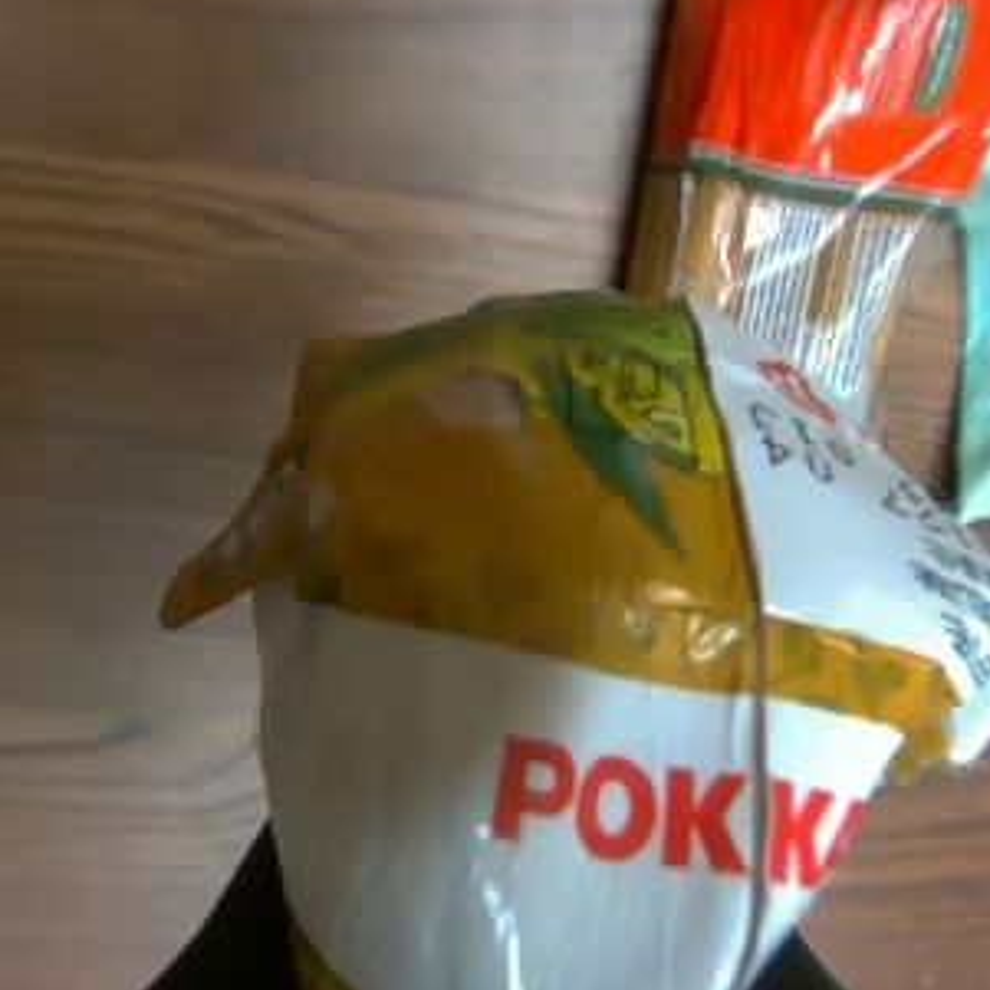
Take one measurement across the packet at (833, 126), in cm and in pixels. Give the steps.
Real size ~ 8.0 cm
Edge pixels: (666, 74), (974, 170)
Size in pixels = sqrt((974 - 666)**2 + (170 - 74)**2) = 323 px
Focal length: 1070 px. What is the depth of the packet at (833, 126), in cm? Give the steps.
Depth = focal length * real size / size in pixels = 1070 * 8.0 / 323 = 26.5 cm
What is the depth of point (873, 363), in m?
0.286
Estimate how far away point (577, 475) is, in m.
0.063
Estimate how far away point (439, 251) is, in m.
0.288
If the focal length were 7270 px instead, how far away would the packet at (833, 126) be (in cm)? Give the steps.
Depth = focal length * real size / size in pixels = 7270 * 8.0 / 323 = 180.1 cm
